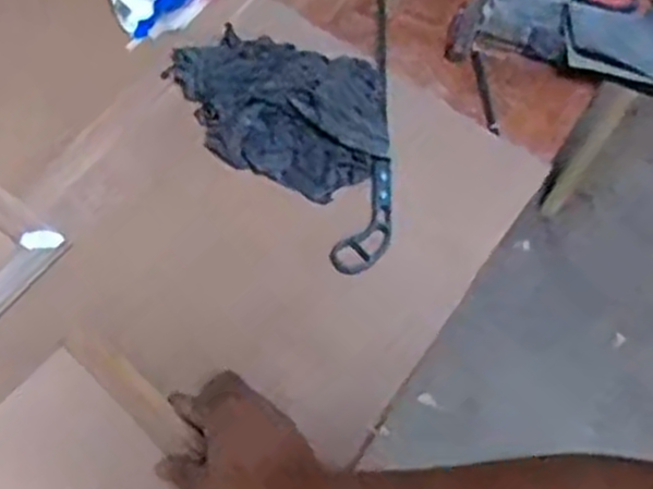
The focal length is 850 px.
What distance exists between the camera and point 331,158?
0.793m

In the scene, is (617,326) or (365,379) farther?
(617,326)

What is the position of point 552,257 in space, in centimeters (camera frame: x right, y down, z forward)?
(43.1, 2.6, 169.9)

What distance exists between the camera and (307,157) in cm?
79.3

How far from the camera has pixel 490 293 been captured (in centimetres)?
168.8

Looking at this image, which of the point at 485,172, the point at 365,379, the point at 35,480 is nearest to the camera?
the point at 35,480

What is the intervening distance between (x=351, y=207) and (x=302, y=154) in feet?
0.223

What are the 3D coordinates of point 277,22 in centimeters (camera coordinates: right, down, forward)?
(-5.2, -23.2, 89.2)

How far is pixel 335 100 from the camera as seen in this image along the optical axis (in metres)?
0.785

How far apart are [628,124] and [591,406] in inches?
21.51

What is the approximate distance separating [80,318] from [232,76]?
10.55 inches

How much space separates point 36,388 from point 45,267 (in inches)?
4.09

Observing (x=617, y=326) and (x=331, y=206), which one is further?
(x=617, y=326)

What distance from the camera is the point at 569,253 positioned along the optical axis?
170.4cm

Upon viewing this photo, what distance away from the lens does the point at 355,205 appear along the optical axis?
78.3 centimetres

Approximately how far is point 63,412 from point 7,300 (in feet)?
0.351

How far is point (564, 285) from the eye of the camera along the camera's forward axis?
5.581 ft

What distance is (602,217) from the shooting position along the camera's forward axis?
171.2 centimetres

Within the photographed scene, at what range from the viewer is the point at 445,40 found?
89.1 cm

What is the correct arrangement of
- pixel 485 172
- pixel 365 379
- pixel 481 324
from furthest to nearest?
pixel 481 324 → pixel 485 172 → pixel 365 379

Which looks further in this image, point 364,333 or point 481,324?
point 481,324

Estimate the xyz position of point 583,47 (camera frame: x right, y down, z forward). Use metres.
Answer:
(0.253, -0.196, 0.886)

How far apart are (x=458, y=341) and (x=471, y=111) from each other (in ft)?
2.883
